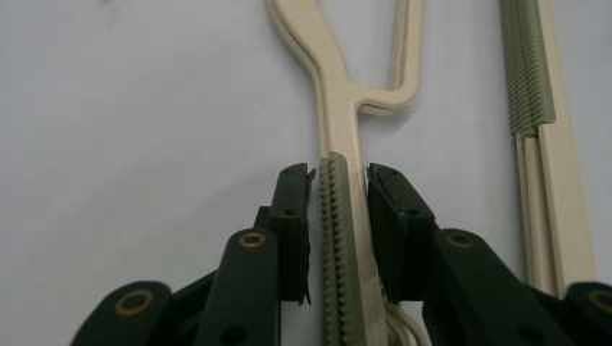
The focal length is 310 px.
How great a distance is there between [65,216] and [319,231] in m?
0.087

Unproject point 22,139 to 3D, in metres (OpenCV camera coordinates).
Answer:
(-0.105, -0.013, 0.115)

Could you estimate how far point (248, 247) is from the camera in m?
0.067

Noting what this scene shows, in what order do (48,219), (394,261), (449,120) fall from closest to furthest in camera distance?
(394,261) < (48,219) < (449,120)

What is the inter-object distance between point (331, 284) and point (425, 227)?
29 mm

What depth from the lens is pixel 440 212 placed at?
114mm

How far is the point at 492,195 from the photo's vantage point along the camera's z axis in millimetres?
117

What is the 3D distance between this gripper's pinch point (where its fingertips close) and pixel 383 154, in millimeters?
26

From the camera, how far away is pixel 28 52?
128mm

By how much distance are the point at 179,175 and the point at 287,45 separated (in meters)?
0.070

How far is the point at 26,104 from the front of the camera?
12.0 centimetres

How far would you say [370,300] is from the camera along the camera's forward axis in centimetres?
7.9

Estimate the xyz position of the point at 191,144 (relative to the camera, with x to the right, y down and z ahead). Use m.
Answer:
(-0.043, -0.011, 0.118)

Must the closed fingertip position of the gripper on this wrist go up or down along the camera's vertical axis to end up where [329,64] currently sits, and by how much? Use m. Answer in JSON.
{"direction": "up", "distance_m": 0.047}

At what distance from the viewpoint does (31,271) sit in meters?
0.100

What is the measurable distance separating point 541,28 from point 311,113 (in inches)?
4.39

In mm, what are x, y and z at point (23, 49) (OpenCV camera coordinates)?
(-117, -51, 129)

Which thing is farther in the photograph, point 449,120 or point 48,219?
point 449,120

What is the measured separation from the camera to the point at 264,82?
130 mm

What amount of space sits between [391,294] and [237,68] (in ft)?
0.343

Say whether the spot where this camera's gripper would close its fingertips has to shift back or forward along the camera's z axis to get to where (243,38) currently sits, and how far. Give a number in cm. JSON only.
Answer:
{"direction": "forward", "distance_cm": 2.3}

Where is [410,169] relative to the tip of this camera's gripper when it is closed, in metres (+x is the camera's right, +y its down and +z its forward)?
(0.030, -0.009, 0.006)

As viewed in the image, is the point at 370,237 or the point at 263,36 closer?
the point at 370,237

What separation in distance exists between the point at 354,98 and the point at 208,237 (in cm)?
7.0

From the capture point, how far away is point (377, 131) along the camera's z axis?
0.407 feet

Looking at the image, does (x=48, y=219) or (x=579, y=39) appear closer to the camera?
(x=48, y=219)

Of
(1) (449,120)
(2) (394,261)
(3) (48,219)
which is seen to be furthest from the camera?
(1) (449,120)
